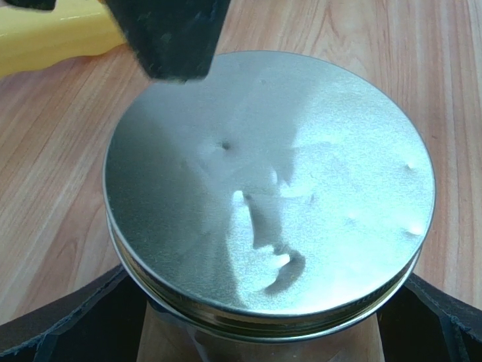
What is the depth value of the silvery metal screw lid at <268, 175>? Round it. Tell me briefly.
The silvery metal screw lid at <268, 175> has a depth from the camera of 10 centimeters.

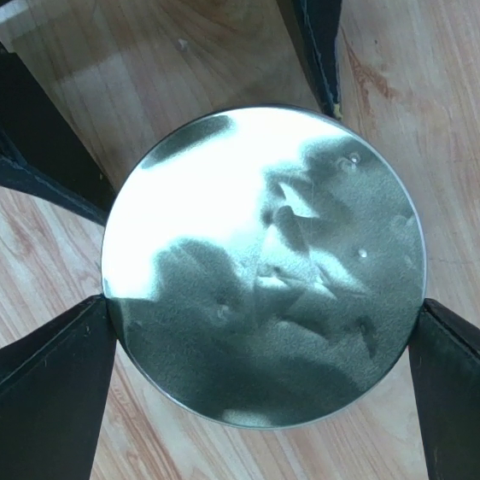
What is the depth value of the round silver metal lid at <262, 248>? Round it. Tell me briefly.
The round silver metal lid at <262, 248> has a depth from the camera of 13 centimeters.

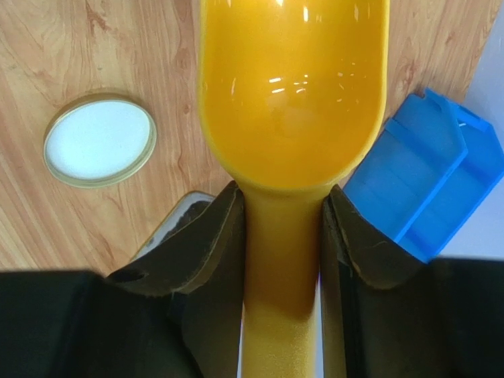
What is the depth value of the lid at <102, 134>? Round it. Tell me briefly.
The lid at <102, 134> has a depth from the camera of 34 centimeters.

